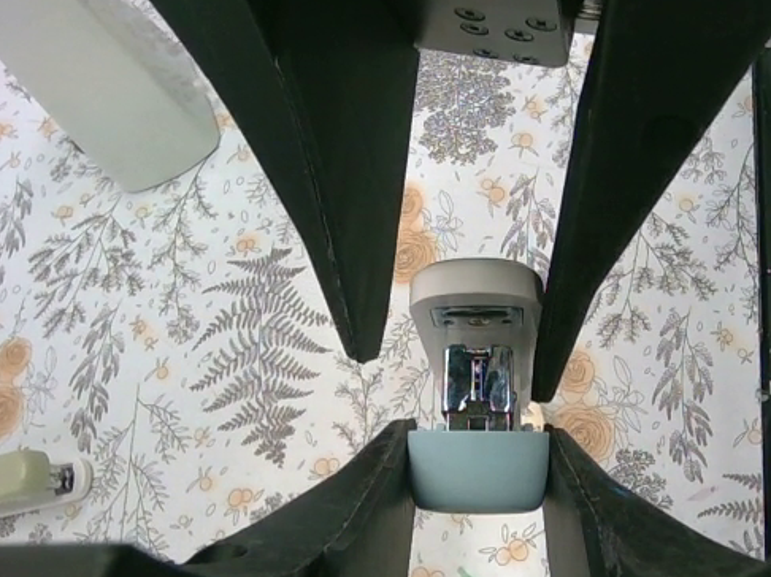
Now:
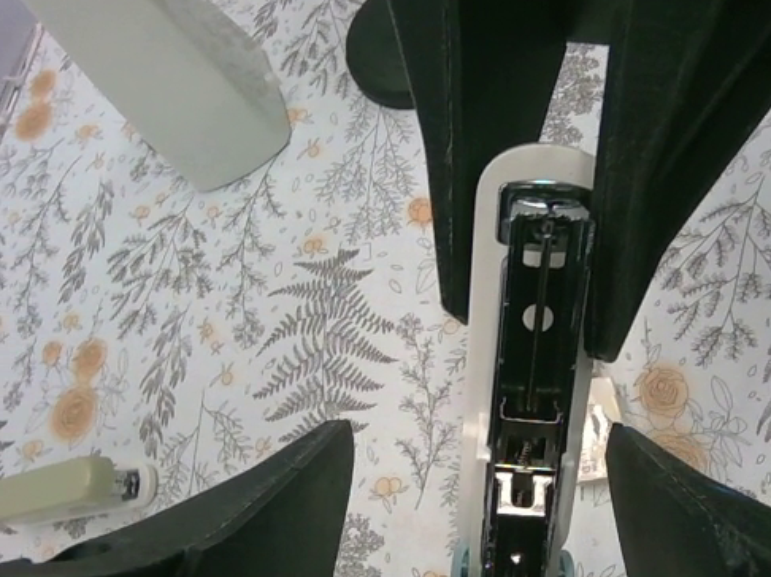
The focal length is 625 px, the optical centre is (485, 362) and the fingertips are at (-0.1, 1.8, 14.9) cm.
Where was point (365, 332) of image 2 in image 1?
[300, 325]
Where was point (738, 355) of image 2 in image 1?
[635, 338]
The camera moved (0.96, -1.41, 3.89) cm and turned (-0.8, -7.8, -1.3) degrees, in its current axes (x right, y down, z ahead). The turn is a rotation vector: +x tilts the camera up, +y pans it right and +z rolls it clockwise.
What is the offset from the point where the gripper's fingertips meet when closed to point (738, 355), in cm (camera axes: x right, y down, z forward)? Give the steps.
Same point in image 1: (635, 338)
Lens distortion: small
With the camera's turn undone = (635, 338) rotated by (0.8, 7.8, 1.3) degrees = (729, 333)
Shift in y = 333 - 355 = -22 px
Pixels from centre = 333 - 362 = -29 px
Depth = (focal length * move down - pixels from centre * move ahead) / shift = (625 * (-1.41) - (-29) * 3.89) / (-22) = (-881.25 - (-112.81)) / (-22) = -768.44 / (-22) = 34.9 cm
Right of the camera = (x - centre x) * depth / focal length = (738 - 485) * 34.9 / 625 = 14.1 cm
Down from the camera = (y - centre y) * depth / focal length = (355 - 362) * 34.9 / 625 = -0.4 cm
From the fingertips = (right, down, depth) - fingertips = (14.1, -0.4, 34.9) - (-0.1, 1.8, 14.9) = (14.2, -2.2, 20.0) cm
Between the fingers? no
